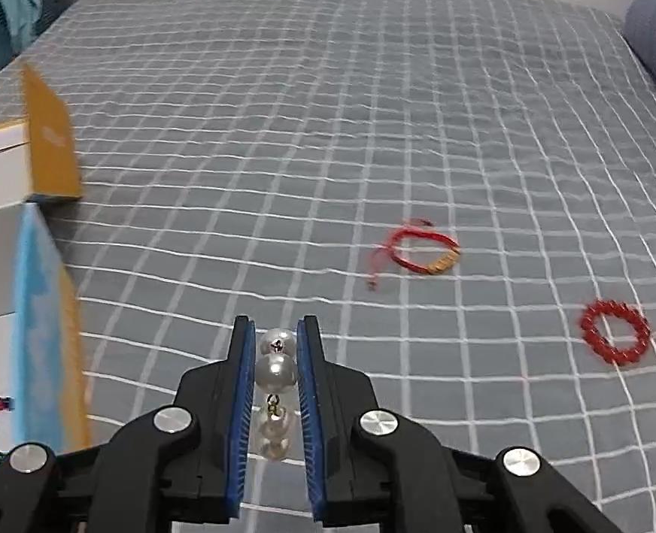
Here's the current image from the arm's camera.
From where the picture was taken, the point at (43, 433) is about 214 mm away.
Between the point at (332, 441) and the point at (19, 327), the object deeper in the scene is the point at (19, 327).
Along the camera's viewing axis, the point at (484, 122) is 640 mm out.
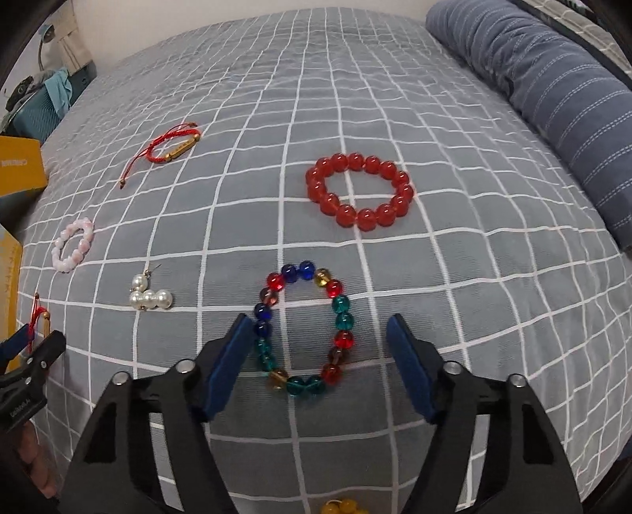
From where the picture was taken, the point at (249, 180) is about 173 mm away.
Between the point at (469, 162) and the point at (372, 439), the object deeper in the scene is the point at (469, 162).
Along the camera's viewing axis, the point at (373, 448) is 92 mm out.
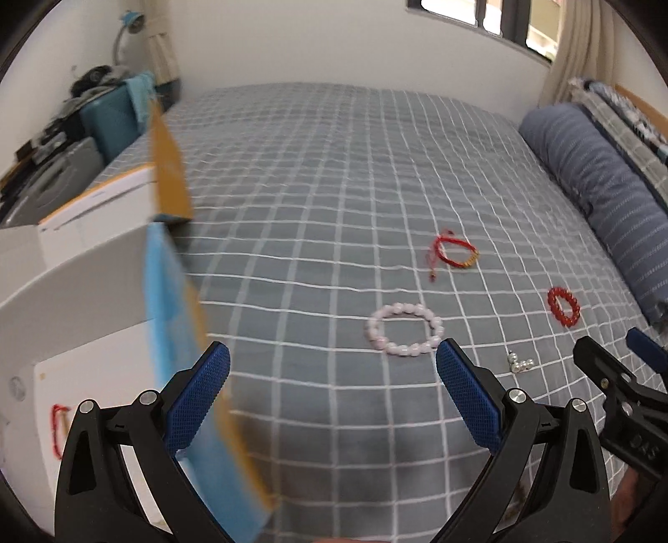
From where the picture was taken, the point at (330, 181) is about 439 mm away.
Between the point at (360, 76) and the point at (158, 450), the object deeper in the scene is the point at (360, 76).
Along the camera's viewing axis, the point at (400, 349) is 231 mm out.
